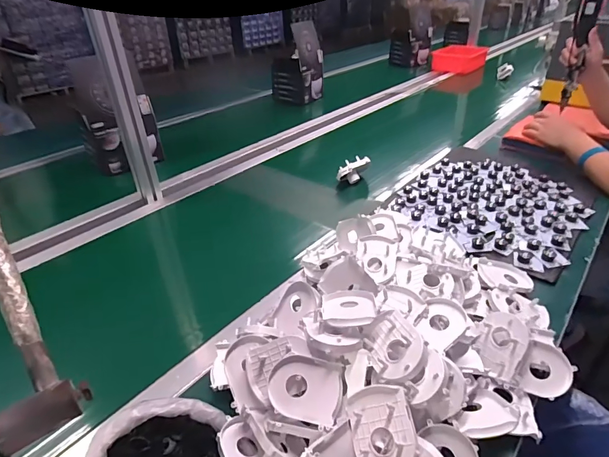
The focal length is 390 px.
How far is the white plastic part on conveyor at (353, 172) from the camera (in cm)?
96.7
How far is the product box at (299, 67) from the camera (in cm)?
153.7
